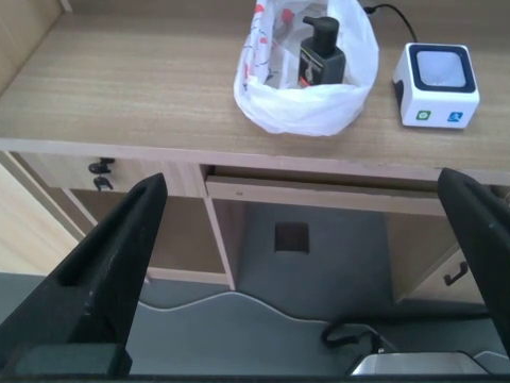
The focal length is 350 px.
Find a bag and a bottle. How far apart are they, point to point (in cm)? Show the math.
Bag: pixel (313, 111), depth ≈ 42.6 cm
Bottle: pixel (323, 57), depth ≈ 43.7 cm
Gap across the image ≈ 7.0 cm
Depth gap = 43.7 - 42.6 = 1.1 cm
Straight-line distance = √(gap across the image² + depth gap²) = √(7.0² + 1.1²) = 7.1 cm
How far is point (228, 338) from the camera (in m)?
0.987
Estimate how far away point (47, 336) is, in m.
0.070
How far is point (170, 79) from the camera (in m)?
0.552
